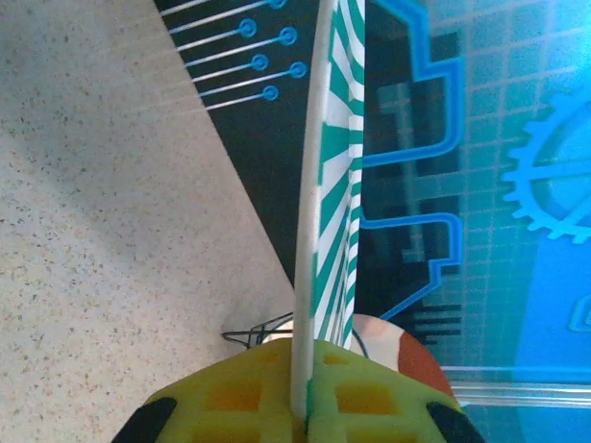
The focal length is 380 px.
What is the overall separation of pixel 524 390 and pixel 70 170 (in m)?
0.97

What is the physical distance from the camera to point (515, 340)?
730mm

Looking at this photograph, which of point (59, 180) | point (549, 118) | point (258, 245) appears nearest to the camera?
point (59, 180)

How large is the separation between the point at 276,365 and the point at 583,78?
1.523 ft

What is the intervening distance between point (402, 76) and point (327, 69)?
14.69 inches

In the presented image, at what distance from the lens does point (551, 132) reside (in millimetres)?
427

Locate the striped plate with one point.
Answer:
(335, 165)

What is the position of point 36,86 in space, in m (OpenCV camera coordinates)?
(-0.172, -0.090, 0.246)

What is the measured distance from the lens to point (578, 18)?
348 mm

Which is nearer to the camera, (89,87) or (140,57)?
(89,87)

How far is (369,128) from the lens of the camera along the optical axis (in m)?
0.45

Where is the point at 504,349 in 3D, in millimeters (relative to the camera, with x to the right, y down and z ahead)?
(428, 261, 756)

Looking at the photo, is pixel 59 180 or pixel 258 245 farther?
pixel 258 245

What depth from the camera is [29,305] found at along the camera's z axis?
0.742ft

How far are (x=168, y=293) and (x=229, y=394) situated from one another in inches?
12.02

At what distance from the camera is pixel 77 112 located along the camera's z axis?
0.28m

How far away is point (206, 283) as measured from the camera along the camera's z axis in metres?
0.42

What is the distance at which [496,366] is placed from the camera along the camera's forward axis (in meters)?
0.81
